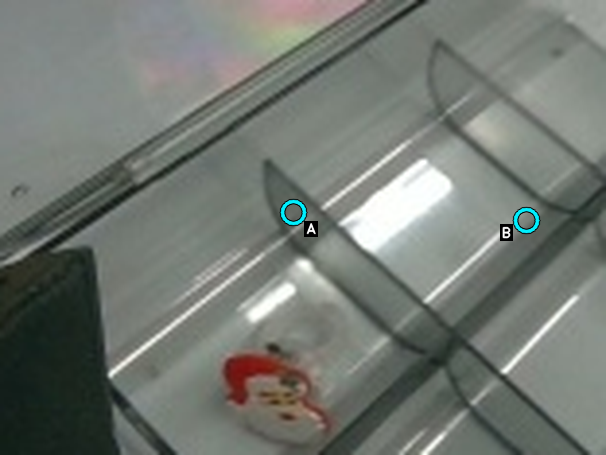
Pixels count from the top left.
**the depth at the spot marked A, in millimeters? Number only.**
203

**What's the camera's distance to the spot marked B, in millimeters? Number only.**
218

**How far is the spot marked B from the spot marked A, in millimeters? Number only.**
63

